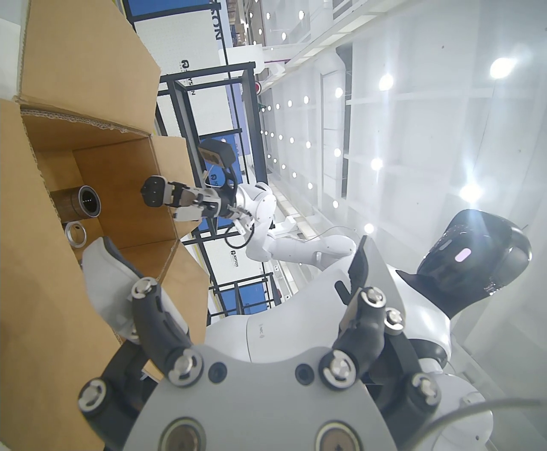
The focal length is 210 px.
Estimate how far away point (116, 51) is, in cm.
20.4
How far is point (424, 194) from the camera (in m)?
4.235
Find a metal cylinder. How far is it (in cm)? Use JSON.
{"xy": [80, 202], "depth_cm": 28.7}
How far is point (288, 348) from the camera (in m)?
0.466
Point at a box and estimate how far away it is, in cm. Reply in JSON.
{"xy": [86, 94], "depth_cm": 17.7}
